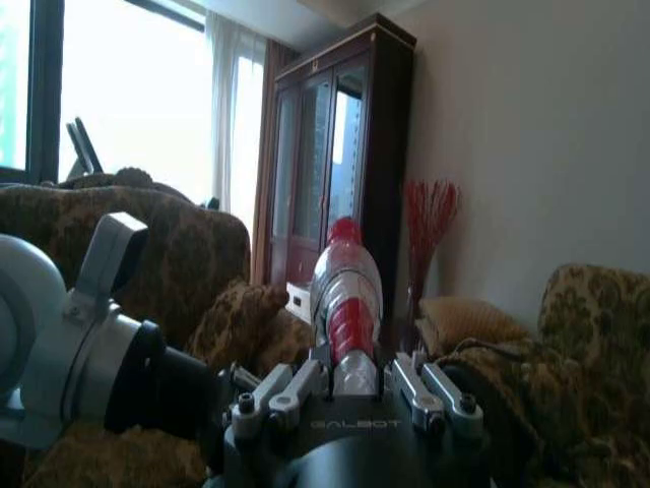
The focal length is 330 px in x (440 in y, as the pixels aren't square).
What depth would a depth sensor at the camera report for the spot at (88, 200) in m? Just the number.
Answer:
1.24
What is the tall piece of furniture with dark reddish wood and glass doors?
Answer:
A display cabinet
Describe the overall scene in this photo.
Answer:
A robot gripper holds a clear and red object in a living room with patterned upholstered seating. Behind it are a tall wooden cabinet with glass doors, a bunch of red stems by a plain wall, and bright windows with curtains. Part of another robot arm, in white and black, is visible on the left.
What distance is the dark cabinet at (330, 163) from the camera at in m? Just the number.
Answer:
2.72
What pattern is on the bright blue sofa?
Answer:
The sofa isn't bright blue; it is brown and tan with a floral-like pattern.
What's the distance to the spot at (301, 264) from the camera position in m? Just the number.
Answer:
3.04
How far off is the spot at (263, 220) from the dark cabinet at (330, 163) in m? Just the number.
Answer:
1.34
